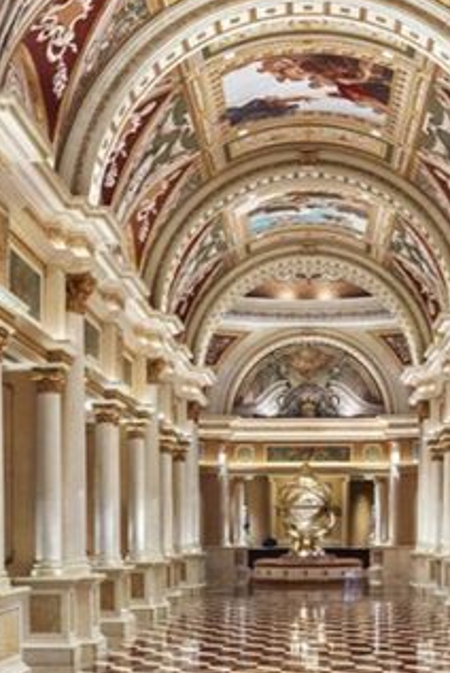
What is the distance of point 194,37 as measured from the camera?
19380 millimetres

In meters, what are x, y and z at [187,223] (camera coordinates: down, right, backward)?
(-2.35, -0.78, -28.05)

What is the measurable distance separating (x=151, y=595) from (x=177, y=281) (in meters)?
8.56

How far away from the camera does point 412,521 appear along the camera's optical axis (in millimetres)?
43236

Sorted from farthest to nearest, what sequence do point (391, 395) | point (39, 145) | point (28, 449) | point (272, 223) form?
point (391, 395), point (272, 223), point (28, 449), point (39, 145)

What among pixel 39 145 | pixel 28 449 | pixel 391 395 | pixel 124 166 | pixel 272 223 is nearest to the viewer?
pixel 39 145

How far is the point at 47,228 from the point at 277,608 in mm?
13446

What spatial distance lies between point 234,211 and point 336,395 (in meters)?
20.5

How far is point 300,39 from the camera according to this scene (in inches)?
861

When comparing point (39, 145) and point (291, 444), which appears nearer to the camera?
point (39, 145)

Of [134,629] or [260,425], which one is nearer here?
[134,629]

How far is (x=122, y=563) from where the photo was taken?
21.8 m

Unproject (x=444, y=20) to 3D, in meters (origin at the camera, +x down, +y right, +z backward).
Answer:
(-4.48, 3.11, -18.71)

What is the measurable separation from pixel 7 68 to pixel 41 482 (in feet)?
17.7

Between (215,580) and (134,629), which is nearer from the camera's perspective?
(134,629)

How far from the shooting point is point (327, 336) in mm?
47043

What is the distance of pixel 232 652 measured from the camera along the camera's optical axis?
747 inches

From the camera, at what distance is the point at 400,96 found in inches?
941

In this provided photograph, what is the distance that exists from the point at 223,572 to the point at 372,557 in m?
4.86

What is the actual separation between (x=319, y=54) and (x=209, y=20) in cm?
423

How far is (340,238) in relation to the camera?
36737 mm

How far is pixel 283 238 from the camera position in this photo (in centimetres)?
3671

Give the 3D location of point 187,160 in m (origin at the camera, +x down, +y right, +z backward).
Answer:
(-3.43, -0.72, -26.03)
